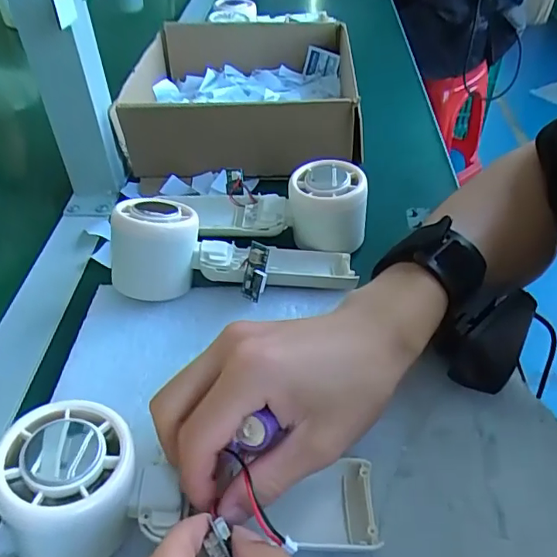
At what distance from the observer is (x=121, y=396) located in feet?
0.996

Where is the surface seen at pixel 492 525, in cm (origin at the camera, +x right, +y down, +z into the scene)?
(10.0, 11.5, 24.7)

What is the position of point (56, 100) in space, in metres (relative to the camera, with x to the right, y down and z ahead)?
(-0.174, -0.139, 0.412)

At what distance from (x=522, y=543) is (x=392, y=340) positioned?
0.353ft

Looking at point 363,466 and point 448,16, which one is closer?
point 363,466

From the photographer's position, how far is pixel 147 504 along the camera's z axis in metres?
0.230

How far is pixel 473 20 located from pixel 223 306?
116.4 centimetres

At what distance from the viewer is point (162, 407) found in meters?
0.235

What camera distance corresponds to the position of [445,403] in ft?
0.965

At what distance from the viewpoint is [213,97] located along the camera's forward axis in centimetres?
52.0

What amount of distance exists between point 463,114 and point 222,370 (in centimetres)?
188.0

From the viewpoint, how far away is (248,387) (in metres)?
0.216

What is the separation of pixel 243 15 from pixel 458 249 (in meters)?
0.504

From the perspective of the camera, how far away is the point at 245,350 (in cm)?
22.3

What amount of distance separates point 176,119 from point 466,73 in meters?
1.159

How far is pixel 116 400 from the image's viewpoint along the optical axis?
0.989 ft

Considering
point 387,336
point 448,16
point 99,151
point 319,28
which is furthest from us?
point 448,16

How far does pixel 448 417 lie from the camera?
0.289 metres

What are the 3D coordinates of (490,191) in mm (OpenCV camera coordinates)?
(149, -61, 371)

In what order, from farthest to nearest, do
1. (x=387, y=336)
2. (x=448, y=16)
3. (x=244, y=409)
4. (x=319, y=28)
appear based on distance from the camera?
1. (x=448, y=16)
2. (x=319, y=28)
3. (x=387, y=336)
4. (x=244, y=409)

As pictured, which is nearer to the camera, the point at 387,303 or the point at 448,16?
the point at 387,303

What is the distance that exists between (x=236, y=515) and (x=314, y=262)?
0.207 meters

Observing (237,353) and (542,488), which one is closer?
(237,353)
